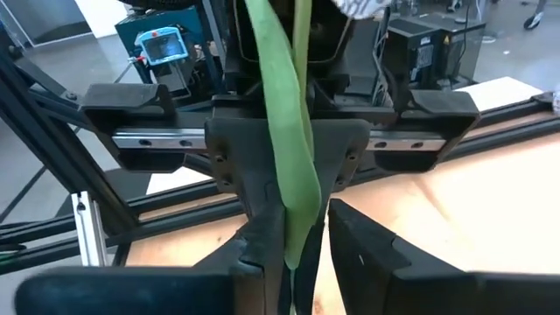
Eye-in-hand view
**From the camera, how far is the surface at <274, 252>? Tell me briefly.**
7.0 cm, roughly.

**Tell me the distance between the camera and the surface at <252, 82>. Tell me briefly.**
That's 13.7 cm.

**From the camera, how far is the surface at <473, 61>? Tell me briefly.**
It's about 191.3 cm away.

**Estimate how far from the lens the surface at <373, 285> is. Tell me briefly.**
Somewhere near 6.6 cm.

**Checking: how far is the surface at <493, 231> from my camera right now? Tell me briefly.**
31.9 cm.

**Please determine whether the surface at <362, 273> is closer to the camera than the surface at <224, 167>.**
Yes

**How far is the surface at <252, 82> located from the surface at <274, 252>? Tell me briefly.**
9.1 cm or so.

**How far does the surface at <493, 231> sit from the surface at <373, 285>? Tell me briefly.**
About 34.1 cm, straight-line.

